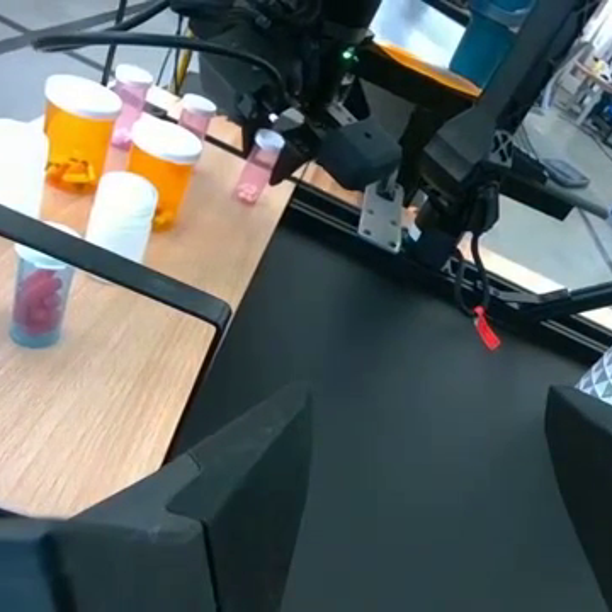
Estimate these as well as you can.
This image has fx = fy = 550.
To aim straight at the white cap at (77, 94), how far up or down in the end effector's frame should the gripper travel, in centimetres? up by 6.7
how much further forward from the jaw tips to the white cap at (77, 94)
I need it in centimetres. 28.2
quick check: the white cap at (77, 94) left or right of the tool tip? left
